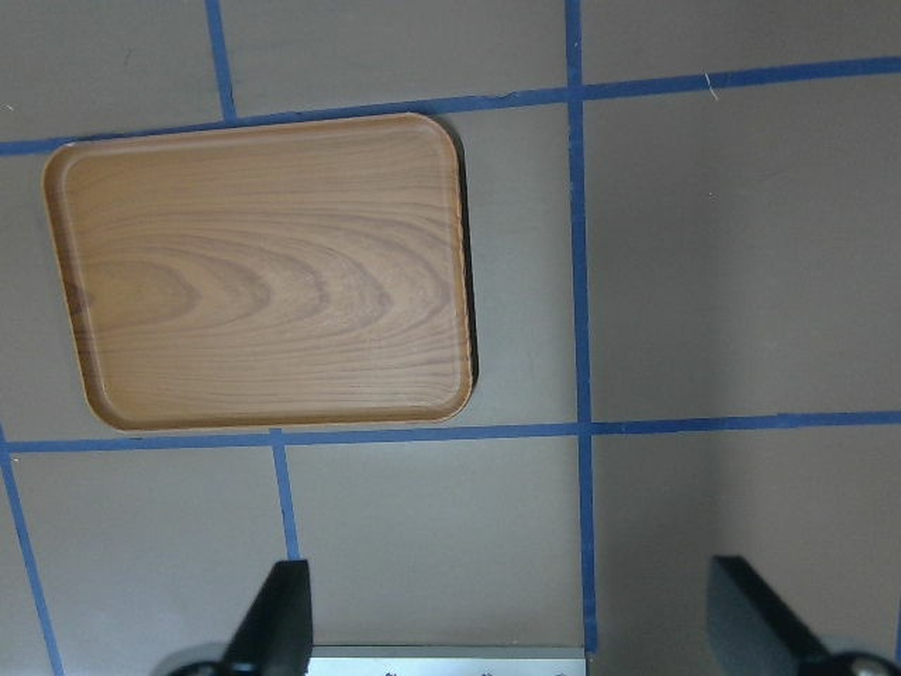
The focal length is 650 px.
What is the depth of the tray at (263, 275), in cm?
50.0
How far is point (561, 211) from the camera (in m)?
0.453
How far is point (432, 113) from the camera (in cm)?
44.6
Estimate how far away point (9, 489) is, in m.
0.553
